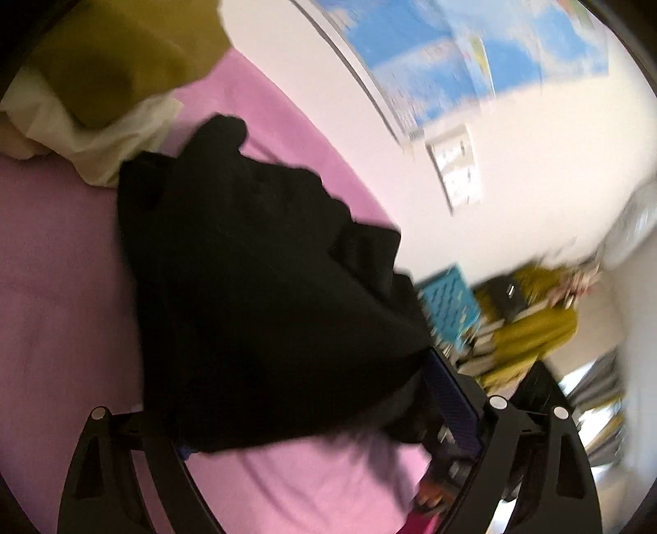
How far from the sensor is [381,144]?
389mm

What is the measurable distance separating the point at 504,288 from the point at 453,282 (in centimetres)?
38.5

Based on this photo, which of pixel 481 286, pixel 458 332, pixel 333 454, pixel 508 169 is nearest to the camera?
pixel 333 454

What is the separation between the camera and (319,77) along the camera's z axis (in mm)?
268

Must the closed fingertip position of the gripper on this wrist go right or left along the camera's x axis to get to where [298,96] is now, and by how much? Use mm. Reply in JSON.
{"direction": "left", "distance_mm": 43}

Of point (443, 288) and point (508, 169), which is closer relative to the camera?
point (508, 169)

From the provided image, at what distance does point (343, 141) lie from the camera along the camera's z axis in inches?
14.77

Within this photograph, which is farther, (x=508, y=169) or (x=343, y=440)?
(x=508, y=169)

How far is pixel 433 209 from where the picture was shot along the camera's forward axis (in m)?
0.562

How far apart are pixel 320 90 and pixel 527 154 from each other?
0.502m

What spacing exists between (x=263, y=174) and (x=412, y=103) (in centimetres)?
29.7

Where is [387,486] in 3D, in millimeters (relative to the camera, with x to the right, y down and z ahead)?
(56, 193, 177)

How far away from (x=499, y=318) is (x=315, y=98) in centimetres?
112.1

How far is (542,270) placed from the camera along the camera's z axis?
0.925 meters

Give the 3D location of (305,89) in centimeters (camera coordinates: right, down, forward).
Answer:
(-3.3, -27.2, 28.3)

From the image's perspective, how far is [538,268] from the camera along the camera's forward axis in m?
0.949

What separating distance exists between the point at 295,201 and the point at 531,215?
2.776 feet

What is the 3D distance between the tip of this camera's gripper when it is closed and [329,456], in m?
0.093

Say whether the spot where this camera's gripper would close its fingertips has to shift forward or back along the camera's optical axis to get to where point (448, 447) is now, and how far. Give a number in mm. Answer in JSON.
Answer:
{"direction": "forward", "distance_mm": 29}

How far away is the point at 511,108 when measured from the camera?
0.996ft

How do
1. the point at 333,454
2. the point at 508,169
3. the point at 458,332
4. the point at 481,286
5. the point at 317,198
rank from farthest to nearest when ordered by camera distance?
the point at 481,286 → the point at 458,332 → the point at 508,169 → the point at 317,198 → the point at 333,454

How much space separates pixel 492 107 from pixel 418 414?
1.628 ft

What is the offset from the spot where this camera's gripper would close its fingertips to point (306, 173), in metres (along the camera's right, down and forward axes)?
(-0.021, -0.135, 0.090)

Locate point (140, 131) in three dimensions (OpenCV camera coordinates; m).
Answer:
(-0.102, -0.081, 0.090)

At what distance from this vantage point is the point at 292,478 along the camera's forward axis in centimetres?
12.4

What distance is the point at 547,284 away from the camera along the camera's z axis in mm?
870

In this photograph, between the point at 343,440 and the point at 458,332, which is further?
the point at 458,332
